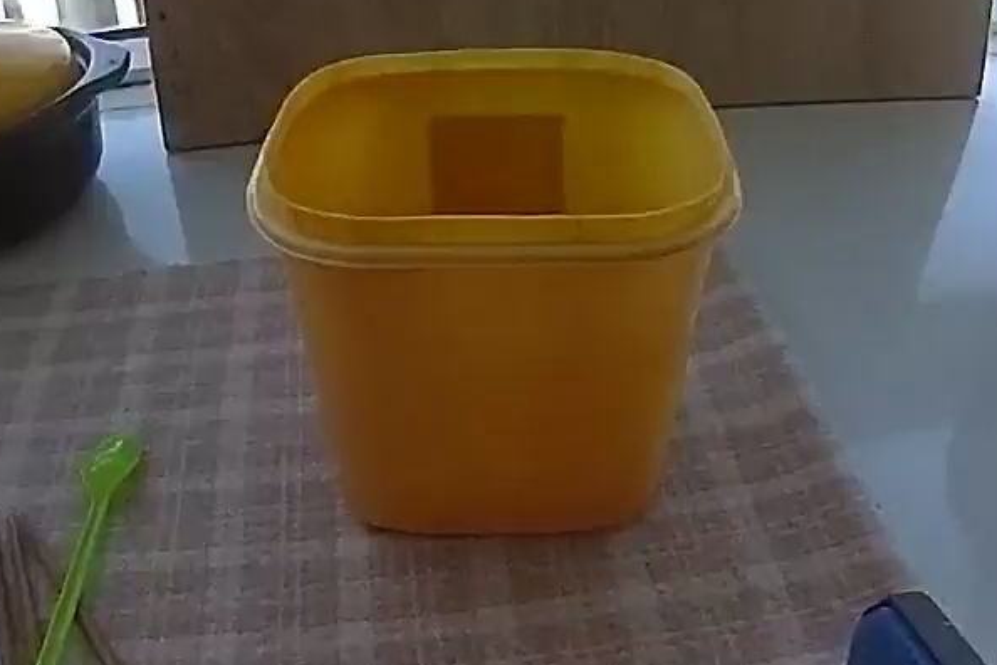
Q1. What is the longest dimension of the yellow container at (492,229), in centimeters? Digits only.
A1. 17.1

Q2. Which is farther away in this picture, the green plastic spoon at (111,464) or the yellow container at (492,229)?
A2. green plastic spoon

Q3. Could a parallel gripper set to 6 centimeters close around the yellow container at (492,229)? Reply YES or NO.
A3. NO.

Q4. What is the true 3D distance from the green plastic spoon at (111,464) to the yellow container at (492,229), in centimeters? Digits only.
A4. 20.4

